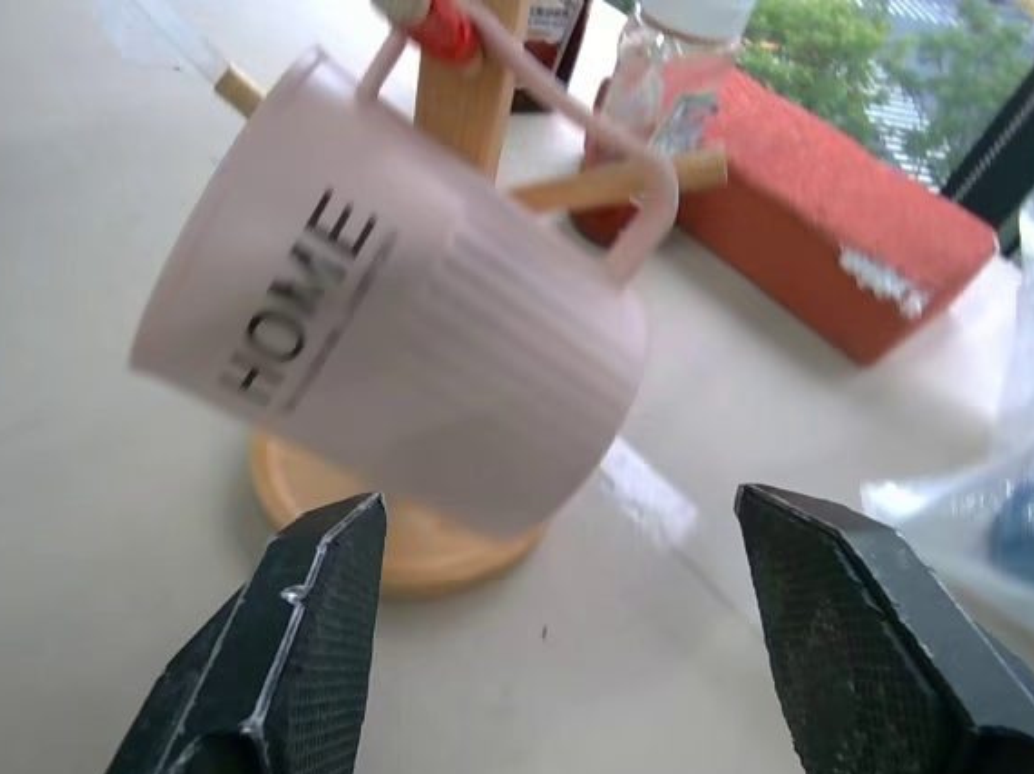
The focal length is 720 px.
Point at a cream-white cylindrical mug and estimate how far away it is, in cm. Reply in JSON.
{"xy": [394, 354], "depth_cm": 15.3}
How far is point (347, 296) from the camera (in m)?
0.146
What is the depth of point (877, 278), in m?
0.356
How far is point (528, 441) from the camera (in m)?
0.170
